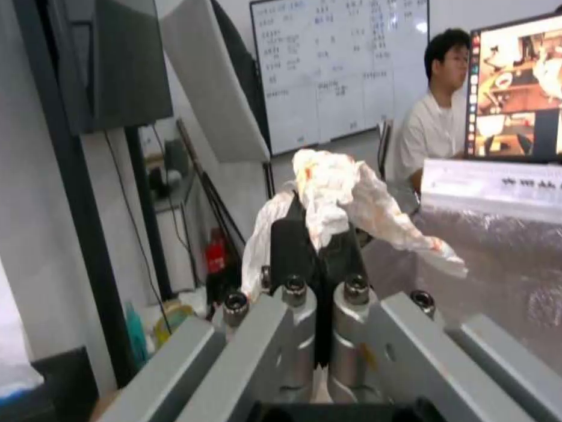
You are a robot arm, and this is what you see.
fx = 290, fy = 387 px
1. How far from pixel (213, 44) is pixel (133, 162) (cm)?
53.5
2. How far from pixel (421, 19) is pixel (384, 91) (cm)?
62.1
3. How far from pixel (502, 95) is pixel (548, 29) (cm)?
19.0
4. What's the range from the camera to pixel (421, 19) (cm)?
288.6
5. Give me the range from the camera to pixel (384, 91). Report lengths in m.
2.984
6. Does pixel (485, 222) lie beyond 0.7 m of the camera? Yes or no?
No
